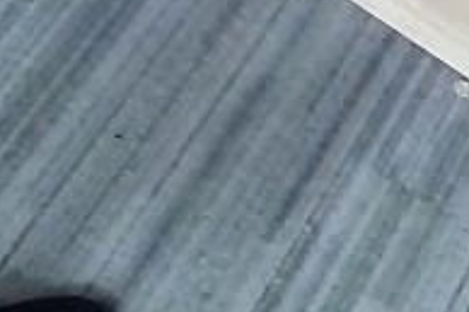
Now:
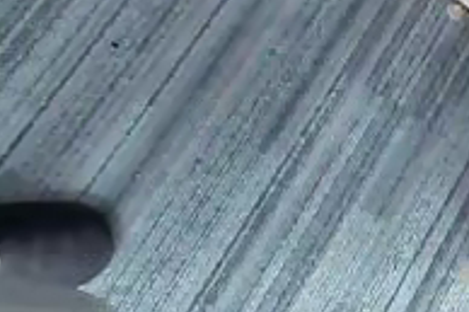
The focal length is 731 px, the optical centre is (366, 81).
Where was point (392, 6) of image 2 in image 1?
[399, 84]
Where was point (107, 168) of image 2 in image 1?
[111, 262]
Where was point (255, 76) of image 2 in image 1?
[259, 163]
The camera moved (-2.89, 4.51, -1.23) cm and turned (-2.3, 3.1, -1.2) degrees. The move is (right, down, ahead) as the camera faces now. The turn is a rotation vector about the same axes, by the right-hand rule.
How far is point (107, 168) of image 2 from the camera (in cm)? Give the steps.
Same point in image 1: (111, 262)
Lens distortion: small
With the camera's turn undone = (111, 262) rotated by (2.3, -3.1, 1.2) degrees = (65, 229)
Disparity in y = 229 - 168 = 61 px
Pixels from centre = 229 - 81 = 148 px
Depth = (focal length * move down - pixels from centre * move ahead) / disparity = (731 * 4.51 - 148 * (-1.23)) / 61 = (3296.81 - (-182.04)) / 61 = 3478.85 / 61 = 57.0 cm
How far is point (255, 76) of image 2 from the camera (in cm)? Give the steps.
Same point in image 1: (259, 163)
Lens distortion: small
With the camera's turn undone = (259, 163) rotated by (2.3, -3.1, 1.2) degrees = (217, 131)
Disparity in y = 131 - 76 = 55 px
Pixels from centre = 131 - 81 = 50 px
Depth = (focal length * move down - pixels from centre * move ahead) / disparity = (731 * 4.51 - 50 * (-1.23)) / 55 = (3296.81 - (-61.5)) / 55 = 3358.31 / 55 = 61.1 cm
